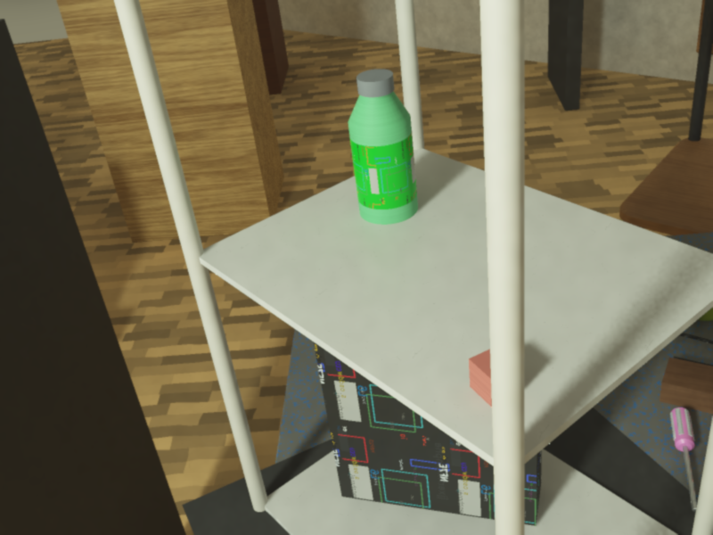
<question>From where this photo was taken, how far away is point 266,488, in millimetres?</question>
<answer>889 mm.</answer>
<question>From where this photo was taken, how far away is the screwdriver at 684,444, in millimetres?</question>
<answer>854 mm.</answer>
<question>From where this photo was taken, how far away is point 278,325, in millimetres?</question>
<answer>2252 mm.</answer>
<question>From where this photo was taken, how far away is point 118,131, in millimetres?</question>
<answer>2519 mm.</answer>
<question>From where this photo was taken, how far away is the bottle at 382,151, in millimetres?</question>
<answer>659 mm.</answer>
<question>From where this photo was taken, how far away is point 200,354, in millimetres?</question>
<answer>2179 mm.</answer>
